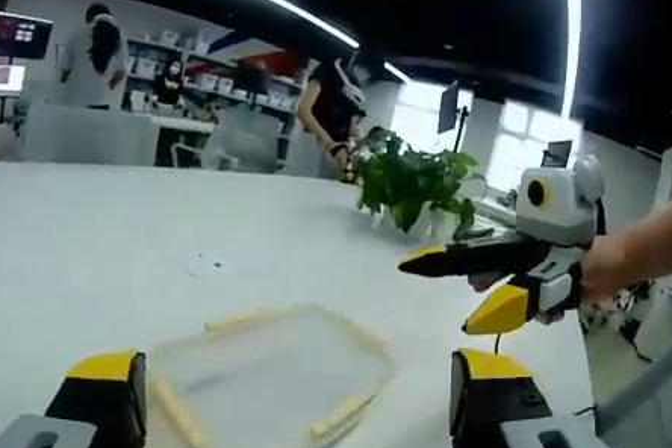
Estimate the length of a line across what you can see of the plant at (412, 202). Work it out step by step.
Physical size ≈ 21.0 cm
Edge pixels: (405, 230), (427, 153)
Apparent size = √((427 − 405)² + (230 − 153)²) = 80 px
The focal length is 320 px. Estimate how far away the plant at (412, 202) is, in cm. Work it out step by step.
Distance from the camera = focal length × physical size / apparent size = 320 × 21.0 / 80 = 84.0 cm
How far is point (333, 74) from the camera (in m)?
1.743
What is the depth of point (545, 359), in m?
0.370
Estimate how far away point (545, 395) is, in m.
0.282
